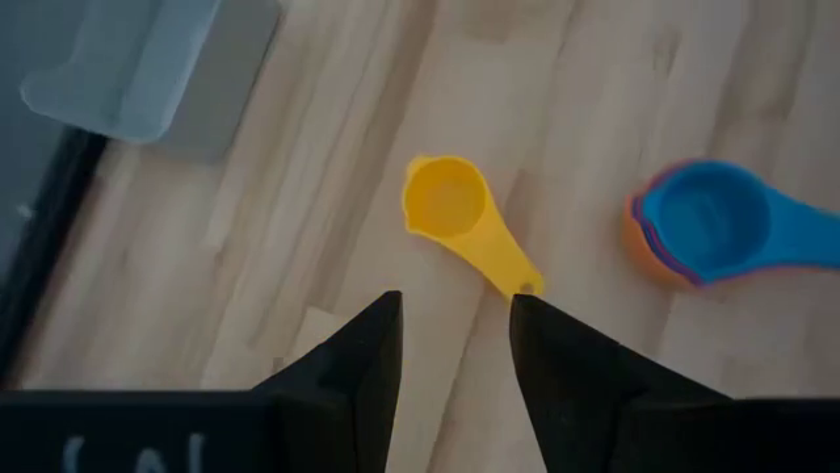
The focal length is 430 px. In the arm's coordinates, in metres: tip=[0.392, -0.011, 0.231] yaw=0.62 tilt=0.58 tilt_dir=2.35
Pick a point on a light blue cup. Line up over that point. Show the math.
Light blue cup: at (733, 229)
Spot straight below the gripper: (469, 328)
Offset right in the image ≈ 0.180 m
Offset up in the image ≈ 0.062 m
Image right, in the arm's axes = (cos(yaw), sin(yaw)) = (cos(0.62), sin(0.62)) = (0.814, 0.581)
Image up, in the arm's axes = (-sin(yaw), cos(yaw)) = (-0.581, 0.814)
Move = offset right × image right + offset up × image up = 0.180 × (0.814, 0.581) + 0.062 × (-0.581, 0.814) = (0.110, 0.155) m
Goal = tip + move = (0.392, -0.011) + (0.110, 0.155) = (0.502, 0.144) m
Distance to move = √(0.110² + 0.155²) = 0.190 m
Lined up before moving (within 0.02 m)? 0.190 ≥ 0.02, so no
